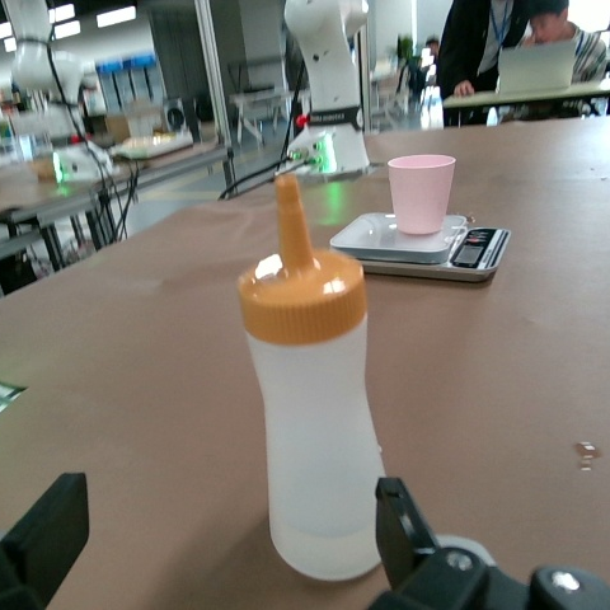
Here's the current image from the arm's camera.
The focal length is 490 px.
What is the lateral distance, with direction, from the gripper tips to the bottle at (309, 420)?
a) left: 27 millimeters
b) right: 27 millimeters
b)
